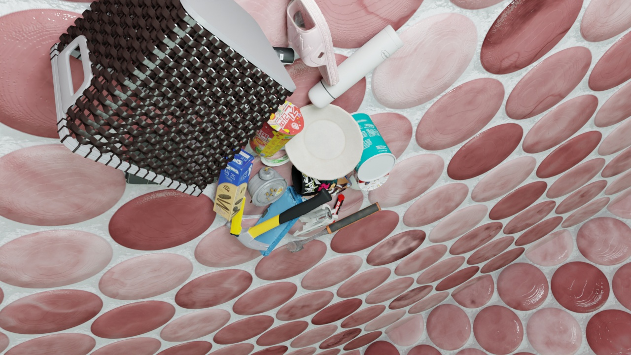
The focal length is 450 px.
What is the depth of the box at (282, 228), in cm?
129.2
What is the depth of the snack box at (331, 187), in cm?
129.7
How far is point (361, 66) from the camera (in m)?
0.933
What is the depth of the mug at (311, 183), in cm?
120.2
